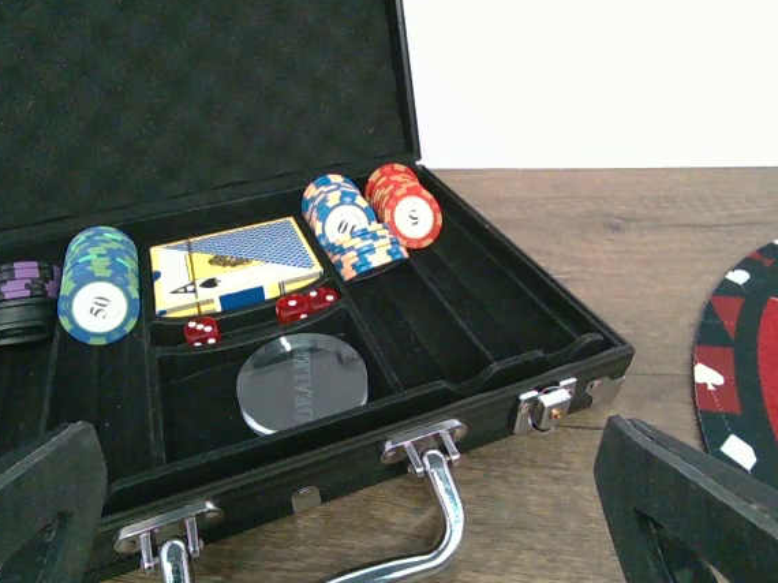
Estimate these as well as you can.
To center the black hinged case near (152,83) on the tool axis, the gripper moves 5 in left and 1 in up.
Looking down the gripper's axis, the fingertips are behind the black hinged case near (152,83) by 11 in.
